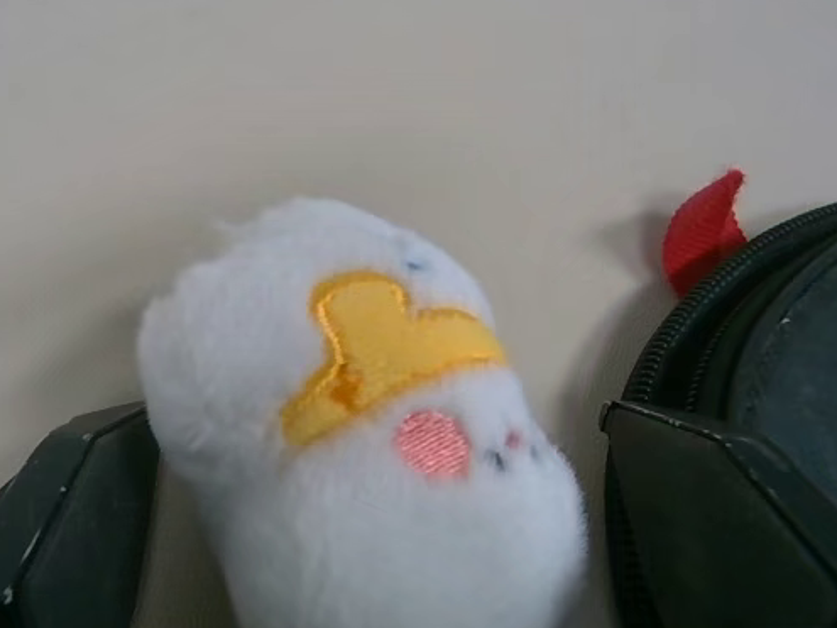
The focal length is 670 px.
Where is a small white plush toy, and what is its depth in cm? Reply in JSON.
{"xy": [367, 518], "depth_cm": 7.2}
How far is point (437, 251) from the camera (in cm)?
9.7
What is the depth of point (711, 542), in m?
0.07
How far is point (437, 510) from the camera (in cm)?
7.3
